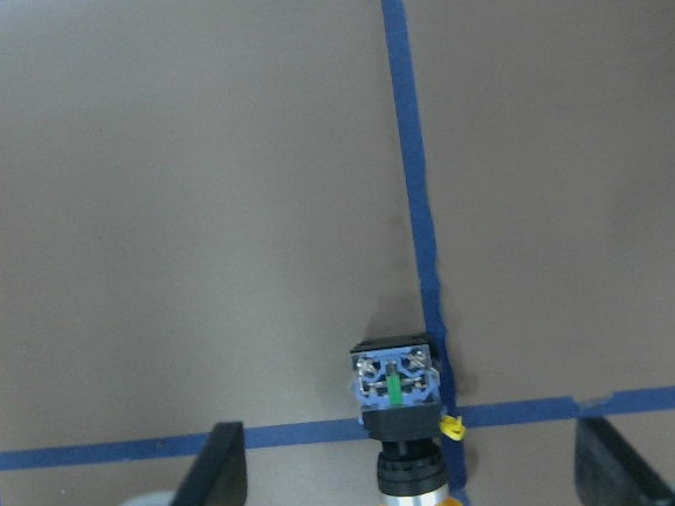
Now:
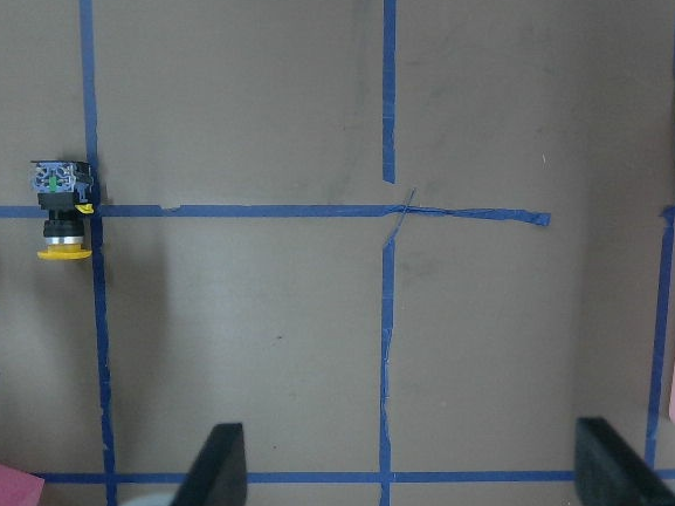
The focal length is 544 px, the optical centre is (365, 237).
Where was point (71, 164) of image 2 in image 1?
[425, 348]
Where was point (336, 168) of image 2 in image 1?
out of view
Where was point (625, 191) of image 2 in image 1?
out of view
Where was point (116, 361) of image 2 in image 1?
out of view
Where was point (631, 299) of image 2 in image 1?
out of view
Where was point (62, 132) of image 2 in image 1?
[376, 284]
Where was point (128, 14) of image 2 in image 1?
[476, 57]
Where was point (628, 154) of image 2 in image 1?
out of view
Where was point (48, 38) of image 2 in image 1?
[339, 124]
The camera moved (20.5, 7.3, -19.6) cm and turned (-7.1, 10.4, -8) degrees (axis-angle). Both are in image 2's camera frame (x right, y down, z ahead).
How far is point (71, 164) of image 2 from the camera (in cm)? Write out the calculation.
Same point in image 1: (425, 348)
Lens distortion: small
With the camera's turn undone = (425, 348) rotated by (7.1, -10.4, 8) degrees = (315, 279)
Parallax in x = 315 - 71 = 244 px
Pixels from centre = 315 - 365 = -50 px
Depth = (focal length * move right - pixels from centre * move ahead) / parallax = (544 * 20.5 - (-50) * (-19.6)) / 244 = (11152 - 980) / 244 = 10172 / 244 = 41.7 cm
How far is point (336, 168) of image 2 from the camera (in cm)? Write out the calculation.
Same point in image 1: out of view, so can't triangulate
Estimated depth ~ 44.3 cm
